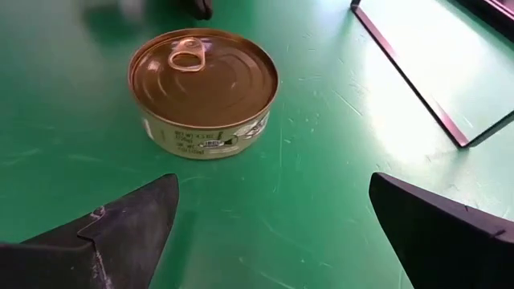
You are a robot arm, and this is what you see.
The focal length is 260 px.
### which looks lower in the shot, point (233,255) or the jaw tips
Point (233,255) is lower in the shot.

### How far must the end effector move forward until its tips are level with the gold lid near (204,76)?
About 6.6 cm along the axis.

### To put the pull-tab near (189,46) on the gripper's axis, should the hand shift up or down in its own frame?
It's up.

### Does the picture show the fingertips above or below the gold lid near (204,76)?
In the picture, the fingertips are below the gold lid near (204,76).

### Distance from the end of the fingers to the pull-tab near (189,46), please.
Around 11.3 cm, I'd say.

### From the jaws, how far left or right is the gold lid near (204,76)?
Around 4.2 cm to the left.

